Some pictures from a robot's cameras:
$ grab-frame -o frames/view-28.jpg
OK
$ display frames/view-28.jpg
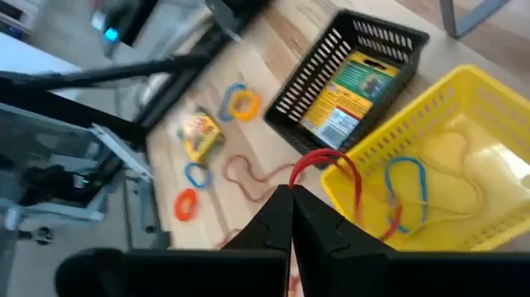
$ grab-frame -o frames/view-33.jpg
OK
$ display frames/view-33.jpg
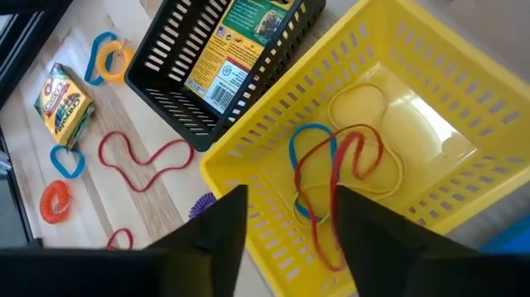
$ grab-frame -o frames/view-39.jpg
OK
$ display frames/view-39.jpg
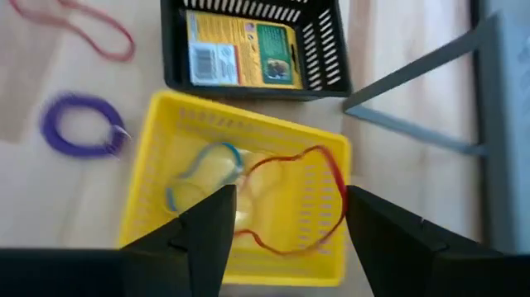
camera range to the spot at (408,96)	34 centimetres
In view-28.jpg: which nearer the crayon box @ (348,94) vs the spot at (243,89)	the crayon box @ (348,94)
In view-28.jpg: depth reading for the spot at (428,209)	24 centimetres
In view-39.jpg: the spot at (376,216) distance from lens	8 centimetres
